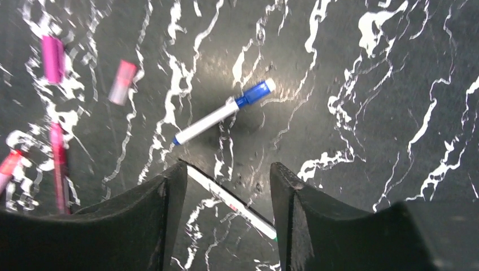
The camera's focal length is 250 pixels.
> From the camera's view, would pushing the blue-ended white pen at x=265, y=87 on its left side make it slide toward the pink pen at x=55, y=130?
No.
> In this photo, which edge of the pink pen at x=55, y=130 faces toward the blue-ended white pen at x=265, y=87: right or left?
Right.
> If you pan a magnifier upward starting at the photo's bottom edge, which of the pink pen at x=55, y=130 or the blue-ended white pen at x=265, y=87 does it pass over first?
The pink pen.
